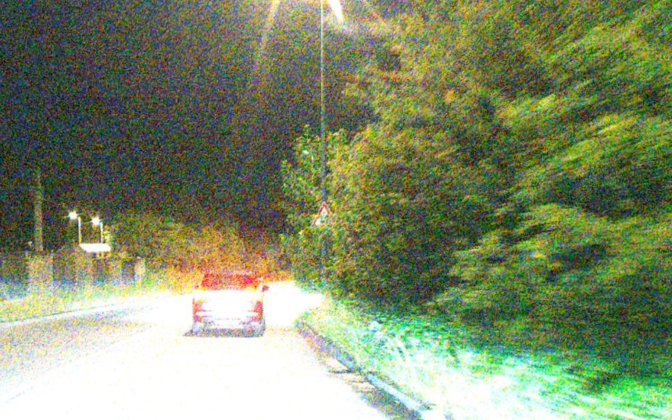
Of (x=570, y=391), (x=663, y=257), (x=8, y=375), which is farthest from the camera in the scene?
(x=8, y=375)

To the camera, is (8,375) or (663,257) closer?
(663,257)

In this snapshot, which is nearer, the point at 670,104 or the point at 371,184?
the point at 670,104

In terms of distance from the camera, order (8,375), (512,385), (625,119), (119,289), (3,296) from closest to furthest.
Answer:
(625,119), (512,385), (8,375), (3,296), (119,289)

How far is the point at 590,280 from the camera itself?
29.4ft

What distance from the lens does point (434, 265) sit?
1623 cm

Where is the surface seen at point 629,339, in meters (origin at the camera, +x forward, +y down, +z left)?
(8.88, 0.85, -1.99)

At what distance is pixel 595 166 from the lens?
8.85m

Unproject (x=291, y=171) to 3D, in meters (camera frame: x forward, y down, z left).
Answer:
(47.39, -1.36, 1.66)

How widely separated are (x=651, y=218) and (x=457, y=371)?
4.51m

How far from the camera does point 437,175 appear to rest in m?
14.3

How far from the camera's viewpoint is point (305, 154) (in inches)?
1865

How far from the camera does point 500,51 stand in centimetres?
1290

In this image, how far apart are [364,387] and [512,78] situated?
572cm

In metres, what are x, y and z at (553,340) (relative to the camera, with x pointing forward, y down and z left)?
(9.39, 0.91, -1.57)

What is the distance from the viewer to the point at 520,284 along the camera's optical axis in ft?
33.1

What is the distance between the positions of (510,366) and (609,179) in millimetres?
1648

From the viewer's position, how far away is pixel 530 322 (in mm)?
10030

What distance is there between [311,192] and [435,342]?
30354mm

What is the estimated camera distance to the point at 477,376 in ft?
40.1

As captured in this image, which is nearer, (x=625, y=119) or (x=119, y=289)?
(x=625, y=119)

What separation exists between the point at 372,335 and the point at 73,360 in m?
5.15

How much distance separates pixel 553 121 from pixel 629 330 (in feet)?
11.1
